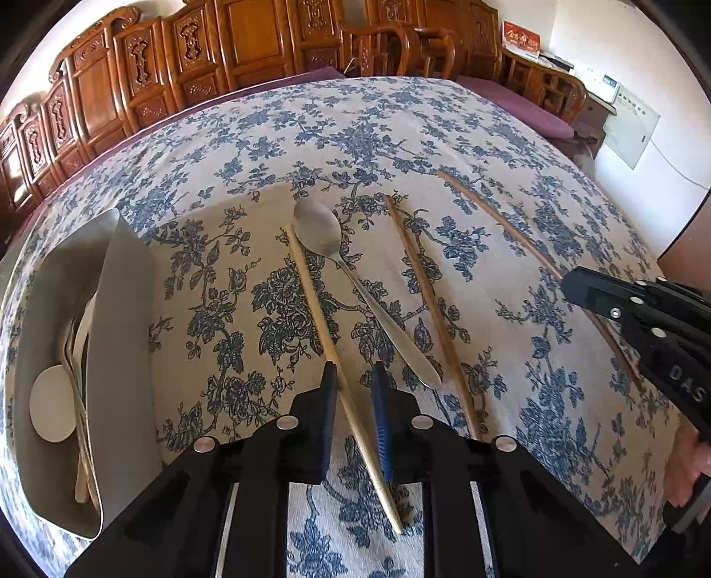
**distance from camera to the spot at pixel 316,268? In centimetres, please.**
The spot at pixel 316,268 sits about 16.7cm away.

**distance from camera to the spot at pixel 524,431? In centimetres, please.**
The spot at pixel 524,431 sits about 11.6cm away.

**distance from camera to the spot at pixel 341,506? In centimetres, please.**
The spot at pixel 341,506 sits about 10.1cm away.

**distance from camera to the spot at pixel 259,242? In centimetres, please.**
The spot at pixel 259,242 sits about 17.9cm away.

